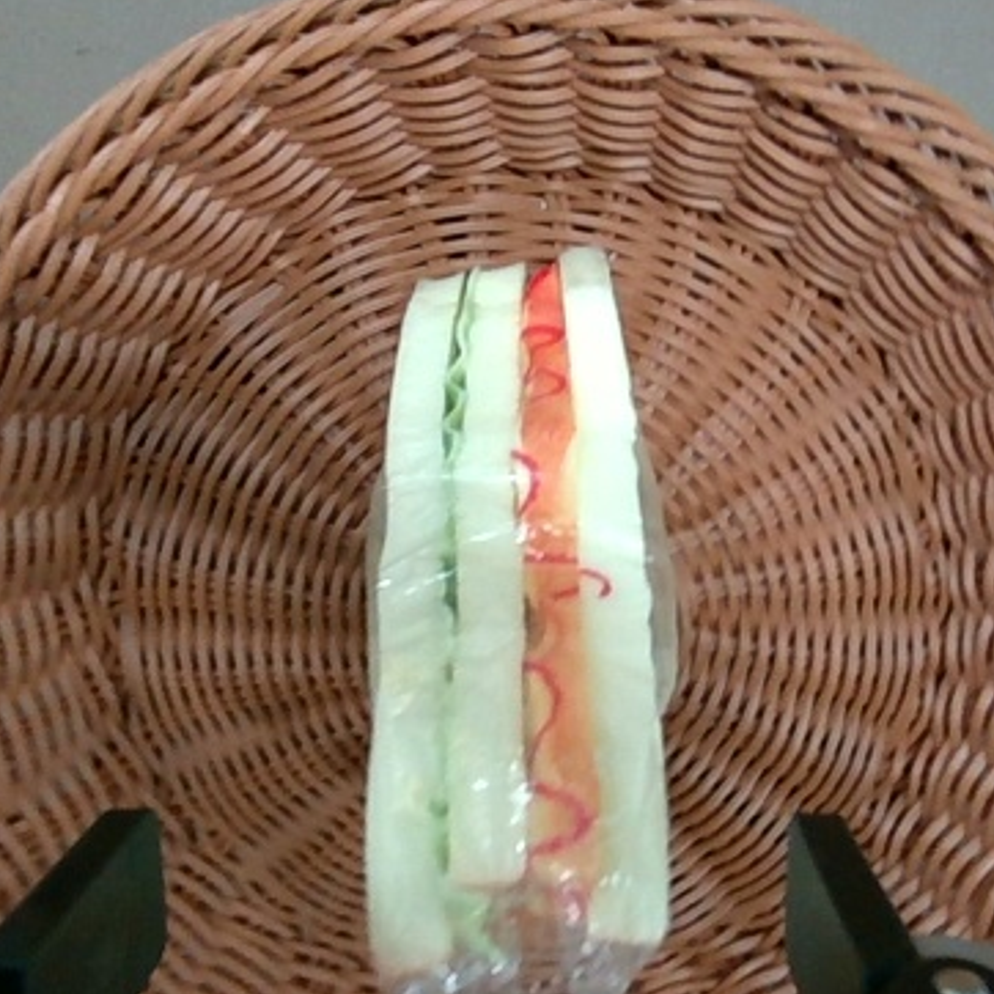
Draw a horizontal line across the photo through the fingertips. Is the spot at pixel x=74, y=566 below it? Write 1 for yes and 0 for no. 0
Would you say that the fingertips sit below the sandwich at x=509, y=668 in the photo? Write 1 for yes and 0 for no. 1
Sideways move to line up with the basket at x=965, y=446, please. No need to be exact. right: 11 cm
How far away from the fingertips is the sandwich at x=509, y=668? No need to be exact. about 3 cm
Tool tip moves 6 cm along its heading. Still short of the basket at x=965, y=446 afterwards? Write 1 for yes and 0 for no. 1
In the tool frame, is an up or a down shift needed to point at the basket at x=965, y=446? up
